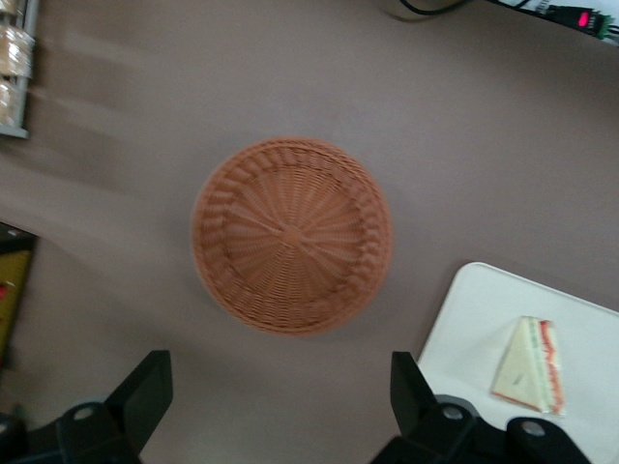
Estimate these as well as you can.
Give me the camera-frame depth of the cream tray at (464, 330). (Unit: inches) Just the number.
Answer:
23.8
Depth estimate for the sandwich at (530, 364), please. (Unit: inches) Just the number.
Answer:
23.4
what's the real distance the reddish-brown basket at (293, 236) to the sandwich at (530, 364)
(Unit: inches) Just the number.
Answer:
16.9
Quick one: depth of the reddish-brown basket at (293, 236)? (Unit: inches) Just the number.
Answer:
23.1
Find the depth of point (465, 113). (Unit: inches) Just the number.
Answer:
22.3
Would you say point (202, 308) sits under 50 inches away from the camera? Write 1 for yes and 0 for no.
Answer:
1
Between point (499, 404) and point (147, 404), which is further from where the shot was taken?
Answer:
point (499, 404)
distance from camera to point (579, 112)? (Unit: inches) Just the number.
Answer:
22.0
